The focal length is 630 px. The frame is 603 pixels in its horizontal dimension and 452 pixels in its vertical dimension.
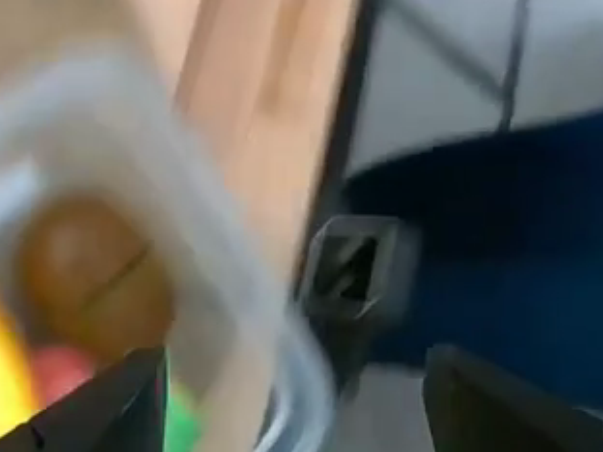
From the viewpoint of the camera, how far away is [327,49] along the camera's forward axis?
0.357 meters

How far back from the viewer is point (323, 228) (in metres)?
0.328

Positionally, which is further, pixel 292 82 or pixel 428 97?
pixel 428 97

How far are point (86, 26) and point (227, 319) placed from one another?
5.51 inches

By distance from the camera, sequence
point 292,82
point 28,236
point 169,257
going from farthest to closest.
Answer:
point 292,82
point 169,257
point 28,236

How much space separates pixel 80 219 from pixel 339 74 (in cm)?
20.2

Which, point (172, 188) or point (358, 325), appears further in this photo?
point (358, 325)

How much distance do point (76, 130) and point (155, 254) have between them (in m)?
0.050

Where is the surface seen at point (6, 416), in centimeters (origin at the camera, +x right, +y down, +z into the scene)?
(-8.2, 5.3, 16.4)

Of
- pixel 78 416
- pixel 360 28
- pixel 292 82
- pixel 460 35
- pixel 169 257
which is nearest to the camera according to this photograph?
pixel 78 416

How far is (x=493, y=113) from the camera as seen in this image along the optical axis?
2237 millimetres

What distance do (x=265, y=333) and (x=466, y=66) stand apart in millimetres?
2035

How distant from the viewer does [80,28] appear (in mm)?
250

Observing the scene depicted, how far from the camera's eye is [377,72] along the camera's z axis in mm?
1807

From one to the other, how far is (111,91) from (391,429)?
1580 mm

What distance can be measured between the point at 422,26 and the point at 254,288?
73.69 inches

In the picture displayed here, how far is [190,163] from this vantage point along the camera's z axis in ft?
0.688

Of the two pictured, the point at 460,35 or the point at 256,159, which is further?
the point at 460,35

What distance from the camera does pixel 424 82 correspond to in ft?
6.440

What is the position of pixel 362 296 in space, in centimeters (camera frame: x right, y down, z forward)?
(2.8, 3.4, 30.0)

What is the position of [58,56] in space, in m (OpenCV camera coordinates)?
(-0.096, -0.066, 0.243)

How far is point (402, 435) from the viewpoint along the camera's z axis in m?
1.665

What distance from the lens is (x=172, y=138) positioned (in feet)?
0.675
